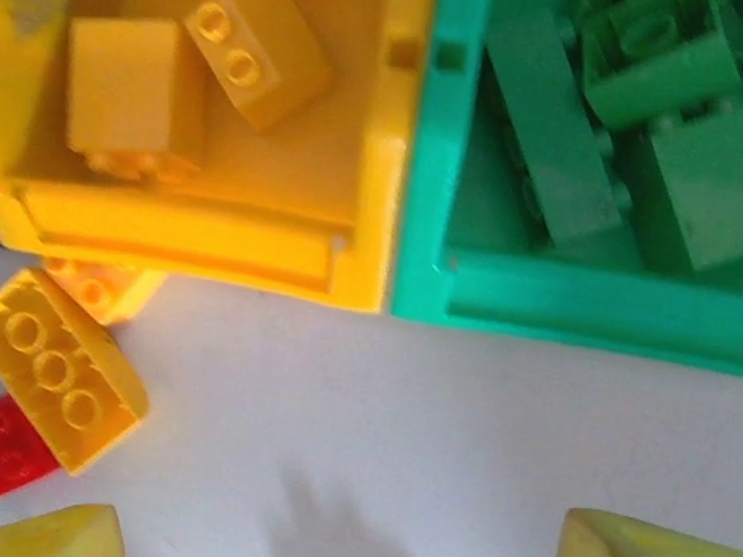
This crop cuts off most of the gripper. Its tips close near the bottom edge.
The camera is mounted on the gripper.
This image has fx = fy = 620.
If you want to line up with the yellow lego seen at (x=261, y=49), is it a left or a right move?
left
up or down, tool frame, gripper line to the yellow lego seen at (x=261, y=49), how far
In centimetres, please. Use signs: + is up.
6.0
How far is the yellow lego seen at (x=261, y=49) beyond where the jaws currently end, along the gripper axis? In centimetres, please.
12.4
fingers to the yellow plastic brick seen at (x=60, y=366) how far
In centimetres, please.
14.6
